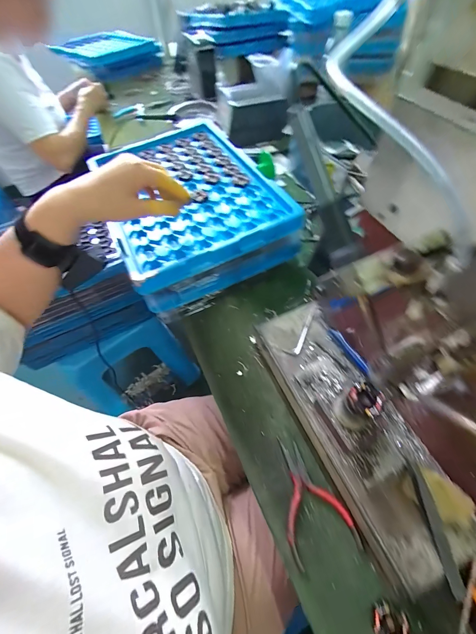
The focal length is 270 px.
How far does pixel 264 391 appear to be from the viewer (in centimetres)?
37.7

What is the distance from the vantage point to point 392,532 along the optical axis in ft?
0.808

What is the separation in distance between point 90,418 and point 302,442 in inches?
9.75

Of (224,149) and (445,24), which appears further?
(224,149)

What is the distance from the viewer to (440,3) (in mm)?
146

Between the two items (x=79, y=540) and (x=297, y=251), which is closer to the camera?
(x=79, y=540)

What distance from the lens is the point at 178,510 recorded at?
267mm

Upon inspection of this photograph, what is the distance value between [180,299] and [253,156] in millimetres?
484

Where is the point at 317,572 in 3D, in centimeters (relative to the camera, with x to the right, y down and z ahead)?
(8.1, 26.0, 27.3)

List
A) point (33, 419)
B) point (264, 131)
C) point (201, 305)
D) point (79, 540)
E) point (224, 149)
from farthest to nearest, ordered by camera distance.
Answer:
point (264, 131)
point (224, 149)
point (201, 305)
point (33, 419)
point (79, 540)

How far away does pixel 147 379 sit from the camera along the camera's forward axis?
3.243ft

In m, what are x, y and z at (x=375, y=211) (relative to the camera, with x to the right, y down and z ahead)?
(0.087, -0.067, 0.170)

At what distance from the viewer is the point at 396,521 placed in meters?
0.248

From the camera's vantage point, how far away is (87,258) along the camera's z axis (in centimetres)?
34.3

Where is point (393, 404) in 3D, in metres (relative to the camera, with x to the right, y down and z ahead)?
(0.175, 0.099, 0.302)

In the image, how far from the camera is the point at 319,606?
258mm

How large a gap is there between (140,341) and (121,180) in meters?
0.600

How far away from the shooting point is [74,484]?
0.208 metres

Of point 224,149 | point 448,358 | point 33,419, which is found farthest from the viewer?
point 224,149

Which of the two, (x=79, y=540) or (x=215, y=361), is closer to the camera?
(x=79, y=540)

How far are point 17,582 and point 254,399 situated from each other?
0.881 ft

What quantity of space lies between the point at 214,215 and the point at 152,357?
2.127ft

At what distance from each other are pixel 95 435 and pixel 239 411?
0.179 m
